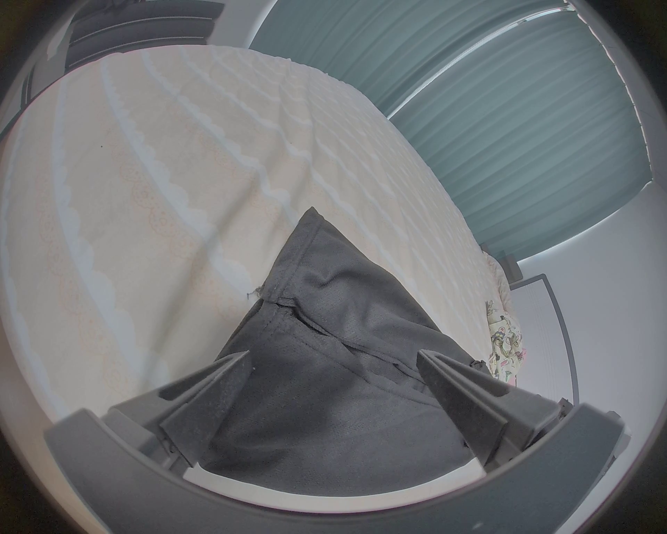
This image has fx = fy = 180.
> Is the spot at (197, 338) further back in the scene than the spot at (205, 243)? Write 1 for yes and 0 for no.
0
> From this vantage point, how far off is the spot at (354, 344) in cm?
14.1 centimeters.
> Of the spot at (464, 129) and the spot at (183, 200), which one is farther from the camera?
The spot at (464, 129).
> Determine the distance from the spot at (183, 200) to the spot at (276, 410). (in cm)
15.7 centimeters.
